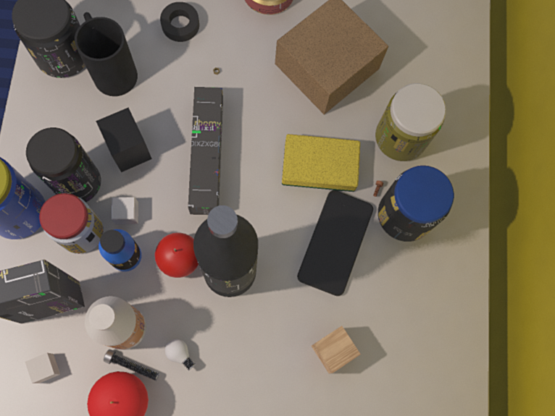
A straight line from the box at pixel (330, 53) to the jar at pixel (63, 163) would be 16.1 inches long.
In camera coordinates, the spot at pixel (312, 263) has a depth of 37.2 inches.
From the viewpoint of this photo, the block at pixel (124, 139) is 35.9 inches away.
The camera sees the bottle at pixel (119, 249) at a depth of 33.4 inches.
